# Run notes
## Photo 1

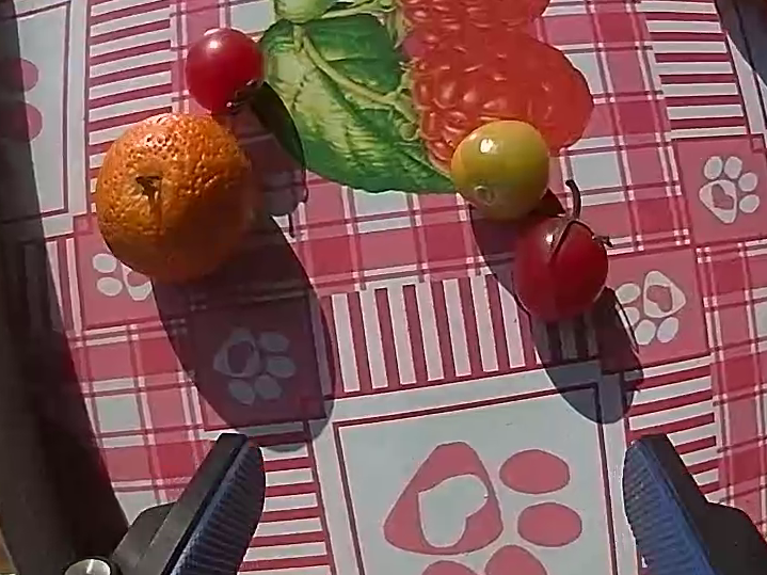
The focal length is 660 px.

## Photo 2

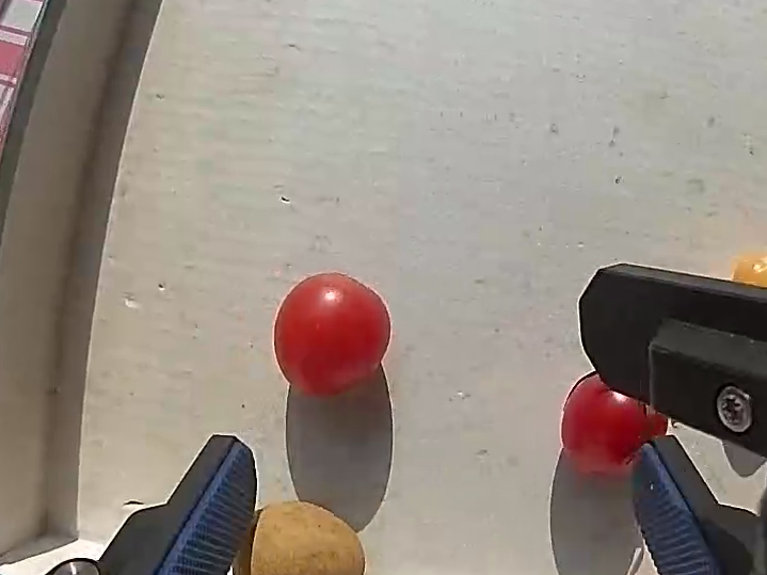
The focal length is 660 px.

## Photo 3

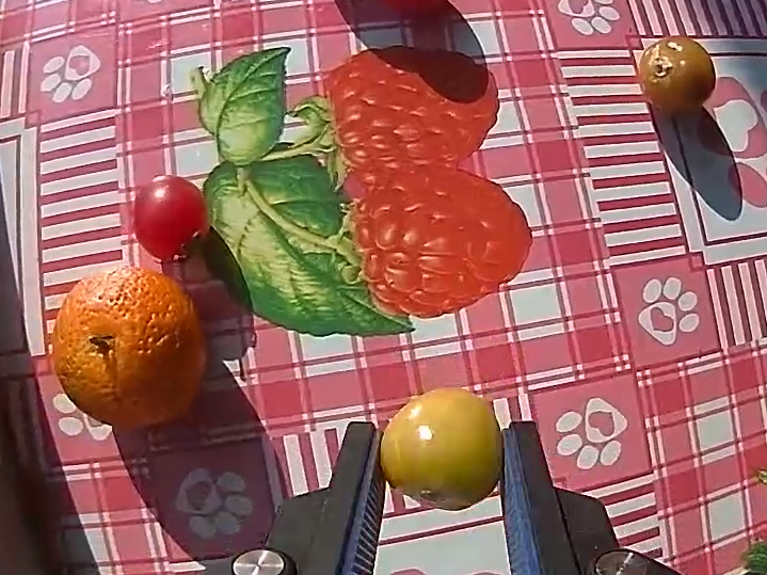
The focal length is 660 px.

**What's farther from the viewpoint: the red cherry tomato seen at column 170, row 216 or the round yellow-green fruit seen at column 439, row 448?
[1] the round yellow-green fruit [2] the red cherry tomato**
[2] the red cherry tomato

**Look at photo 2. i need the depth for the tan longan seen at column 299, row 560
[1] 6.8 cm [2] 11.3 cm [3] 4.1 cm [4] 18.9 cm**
[2] 11.3 cm

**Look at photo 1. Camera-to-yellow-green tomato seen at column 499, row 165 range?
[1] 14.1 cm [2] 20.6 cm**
[1] 14.1 cm

